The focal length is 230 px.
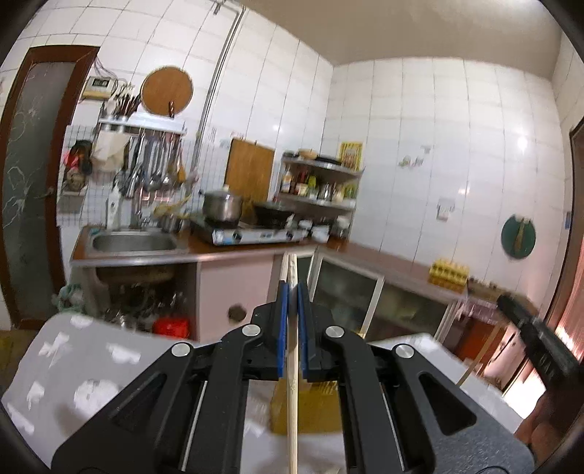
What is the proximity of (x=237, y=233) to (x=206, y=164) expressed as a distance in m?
0.631

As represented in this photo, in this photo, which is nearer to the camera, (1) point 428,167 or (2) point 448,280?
(2) point 448,280

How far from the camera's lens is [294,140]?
2.012m

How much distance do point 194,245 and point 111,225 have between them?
571 mm

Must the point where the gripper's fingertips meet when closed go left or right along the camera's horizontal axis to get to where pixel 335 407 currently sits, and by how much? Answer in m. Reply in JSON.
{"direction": "right", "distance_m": 0.060}

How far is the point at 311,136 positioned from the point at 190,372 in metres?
2.356

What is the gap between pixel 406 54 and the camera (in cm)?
149.5

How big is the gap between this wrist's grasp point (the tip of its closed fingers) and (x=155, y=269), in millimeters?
1014

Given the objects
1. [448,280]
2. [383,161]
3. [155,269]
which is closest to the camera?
[155,269]

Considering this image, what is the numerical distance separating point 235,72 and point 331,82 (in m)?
1.292

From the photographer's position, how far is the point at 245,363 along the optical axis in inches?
2.57

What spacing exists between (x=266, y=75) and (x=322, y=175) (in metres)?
1.066

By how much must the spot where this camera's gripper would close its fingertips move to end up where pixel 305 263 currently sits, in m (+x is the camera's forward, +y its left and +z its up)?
(1.481, -0.099, -0.186)

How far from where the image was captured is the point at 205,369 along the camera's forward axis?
62mm

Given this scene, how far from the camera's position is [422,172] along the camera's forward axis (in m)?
1.611

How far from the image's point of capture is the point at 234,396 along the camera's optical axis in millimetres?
48

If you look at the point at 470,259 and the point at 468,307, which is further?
the point at 470,259

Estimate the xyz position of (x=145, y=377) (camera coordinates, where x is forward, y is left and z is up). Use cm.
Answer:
(4.9, 4.6, -4.6)

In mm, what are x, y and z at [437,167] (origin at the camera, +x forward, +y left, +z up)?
(1514, -1193, 533)

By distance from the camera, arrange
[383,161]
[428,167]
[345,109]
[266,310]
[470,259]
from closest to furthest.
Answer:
[266,310] < [470,259] < [428,167] < [383,161] < [345,109]

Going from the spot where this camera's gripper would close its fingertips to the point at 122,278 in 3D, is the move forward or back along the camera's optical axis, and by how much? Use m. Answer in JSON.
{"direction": "forward", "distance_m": 0.654}

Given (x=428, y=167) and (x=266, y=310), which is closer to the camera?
(x=266, y=310)

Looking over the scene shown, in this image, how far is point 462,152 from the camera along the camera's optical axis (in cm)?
135.3

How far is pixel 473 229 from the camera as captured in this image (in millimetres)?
1328

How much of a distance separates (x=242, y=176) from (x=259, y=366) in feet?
5.688

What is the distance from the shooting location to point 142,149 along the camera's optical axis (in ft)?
3.482

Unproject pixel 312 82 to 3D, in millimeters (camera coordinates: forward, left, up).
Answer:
(1973, -212, 1569)
